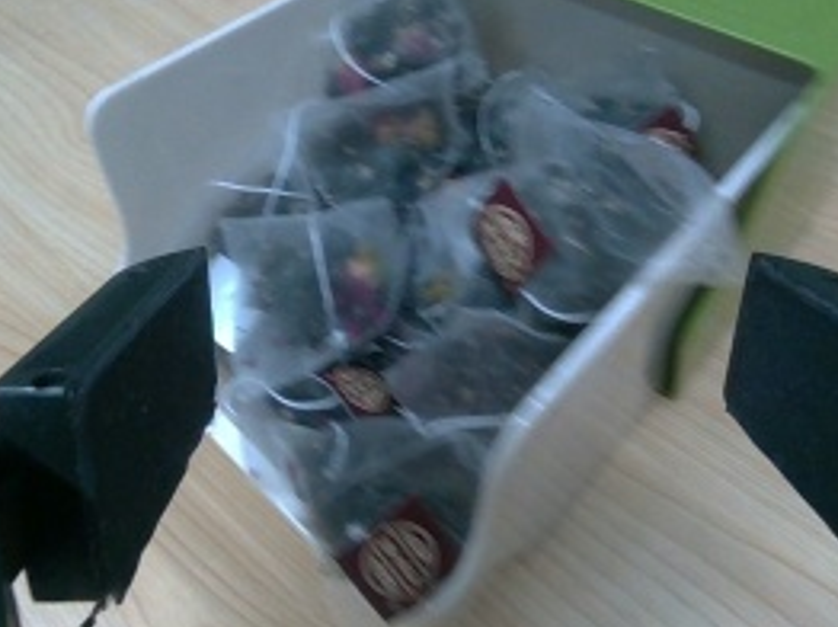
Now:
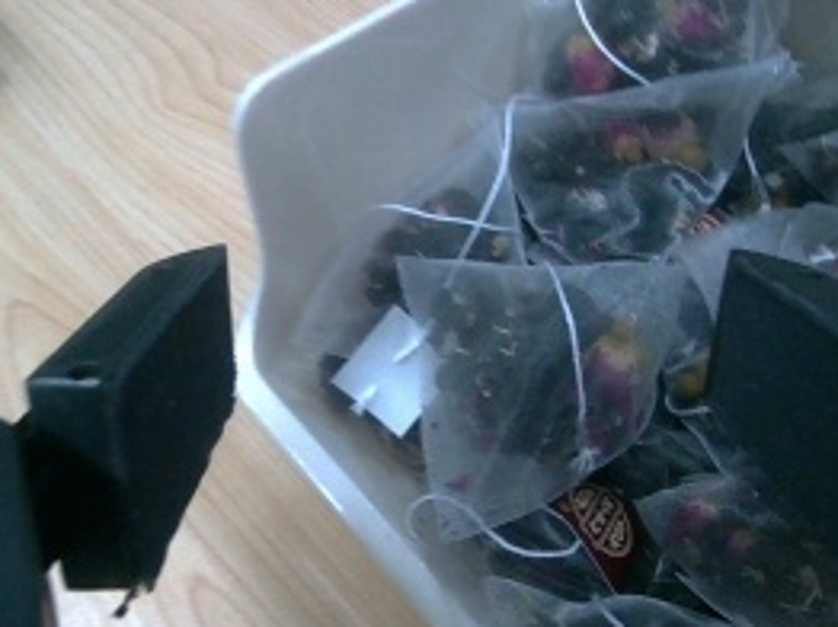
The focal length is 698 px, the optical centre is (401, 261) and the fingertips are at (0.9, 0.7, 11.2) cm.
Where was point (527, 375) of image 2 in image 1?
[301, 288]
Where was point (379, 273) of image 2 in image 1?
[212, 233]
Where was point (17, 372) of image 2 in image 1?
out of view
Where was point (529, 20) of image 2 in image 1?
[313, 48]
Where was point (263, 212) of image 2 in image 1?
[119, 191]
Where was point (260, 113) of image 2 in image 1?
[107, 118]
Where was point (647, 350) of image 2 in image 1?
[383, 263]
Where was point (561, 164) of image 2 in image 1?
[338, 148]
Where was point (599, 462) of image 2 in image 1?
[350, 341]
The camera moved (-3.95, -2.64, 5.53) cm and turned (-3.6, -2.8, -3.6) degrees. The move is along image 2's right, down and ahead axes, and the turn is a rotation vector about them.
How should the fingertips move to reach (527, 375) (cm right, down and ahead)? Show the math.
In image 1: (301, 288)
Lens distortion: small
Without the rotation = (301, 288) rotated by (3.6, 2.8, 3.6) degrees = (335, 239)
Disparity in x = 335 - 527 = -192 px
Pixels from centre = 335 - 401 = -66 px
Depth = (focal length × move right - pixels from centre × move ahead) / disparity = (698 × (-3.95) - (-66) × 5.53) / (-192) = (-2757.1 - (-364.98)) / (-192) = -2392.12 / (-192) = 12.5 cm
Right of the camera = (x - centre x) × depth / focal length = (527 - 401) × 12.5 / 698 = 2.3 cm
Down from the camera = (y - centre y) × depth / focal length = (375 - 261) × 12.5 / 698 = 2.0 cm
From the fingertips = (right, down, depth) - fingertips = (2.3, 2.0, 12.5) - (0.9, 0.7, 11.2) = (1.4, 1.3, 1.3) cm
If I closed now, would that point be between the fingertips? maybe
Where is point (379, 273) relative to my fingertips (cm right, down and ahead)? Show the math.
In image 1: (212, 233)
Lens distortion: small
Without the rotation = (212, 233) rotated by (3.6, 2.8, 3.6) degrees = (251, 179)
Disparity in x = 251 - 379 = -128 px
Pixels from centre = 251 - 401 = -150 px
Depth = (focal length × move right - pixels from centre × move ahead) / disparity = (698 × (-3.95) - (-150) × 5.53) / (-128) = (-2757.1 - (-829.5)) / (-128) = -1927.6 / (-128) = 15.1 cm
Right of the camera = (x - centre x) × depth / focal length = (379 - 401) × 15.1 / 698 = -0.5 cm
Down from the camera = (y - centre y) × depth / focal length = (273 - 261) × 15.1 / 698 = 0.3 cm
From the fingertips = (right, down, depth) - fingertips = (-0.5, 0.3, 15.1) - (0.9, 0.7, 11.2) = (-1.4, -0.4, 3.9) cm
If I closed now, would that point be between the fingertips? no
